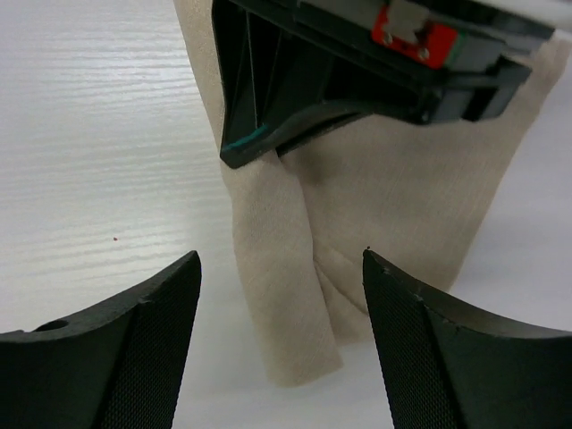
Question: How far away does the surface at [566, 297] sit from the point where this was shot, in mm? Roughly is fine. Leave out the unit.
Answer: 237

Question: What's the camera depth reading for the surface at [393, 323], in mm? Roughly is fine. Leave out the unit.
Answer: 110

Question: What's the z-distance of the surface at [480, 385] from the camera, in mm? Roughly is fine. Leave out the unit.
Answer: 62

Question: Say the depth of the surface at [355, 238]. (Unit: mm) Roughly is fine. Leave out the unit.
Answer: 214

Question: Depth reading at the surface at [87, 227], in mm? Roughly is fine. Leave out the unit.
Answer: 197

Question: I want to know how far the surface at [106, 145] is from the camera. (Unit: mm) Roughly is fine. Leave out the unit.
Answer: 194

